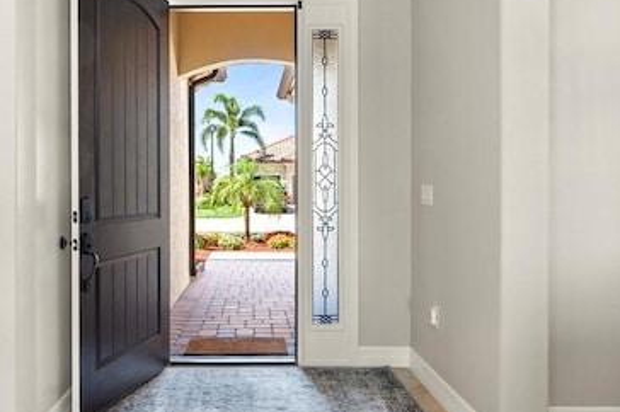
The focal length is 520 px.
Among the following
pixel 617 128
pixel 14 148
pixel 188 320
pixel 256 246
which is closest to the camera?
pixel 14 148

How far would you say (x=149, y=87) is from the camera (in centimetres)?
302

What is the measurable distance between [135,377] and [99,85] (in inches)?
63.8

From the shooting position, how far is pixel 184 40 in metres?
6.08

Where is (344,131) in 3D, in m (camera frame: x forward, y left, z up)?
(3.37, -0.21, 0.48)

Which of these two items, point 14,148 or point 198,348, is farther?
point 198,348

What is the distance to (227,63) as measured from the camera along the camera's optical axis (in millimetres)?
6110

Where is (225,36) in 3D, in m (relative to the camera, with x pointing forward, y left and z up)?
(6.10, 1.03, 2.03)

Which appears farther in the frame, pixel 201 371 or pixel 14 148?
pixel 201 371

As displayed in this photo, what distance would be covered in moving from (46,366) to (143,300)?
0.75 meters

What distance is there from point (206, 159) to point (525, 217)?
10.1 m

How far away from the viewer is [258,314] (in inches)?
189

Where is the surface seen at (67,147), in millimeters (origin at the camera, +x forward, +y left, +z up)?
(2506, 1234, 300)

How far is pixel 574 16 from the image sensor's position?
2.52 m

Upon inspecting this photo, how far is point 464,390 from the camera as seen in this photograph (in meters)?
2.63

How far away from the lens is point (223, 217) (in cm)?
1132

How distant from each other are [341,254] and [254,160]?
846 centimetres

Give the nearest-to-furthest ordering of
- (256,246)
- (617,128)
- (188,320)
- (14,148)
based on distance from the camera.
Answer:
(14,148) < (617,128) < (188,320) < (256,246)

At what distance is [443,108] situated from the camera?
2864mm

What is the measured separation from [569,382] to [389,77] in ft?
6.47

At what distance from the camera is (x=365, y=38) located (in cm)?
337

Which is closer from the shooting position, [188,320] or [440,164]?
[440,164]

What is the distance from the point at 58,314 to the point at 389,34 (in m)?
2.56
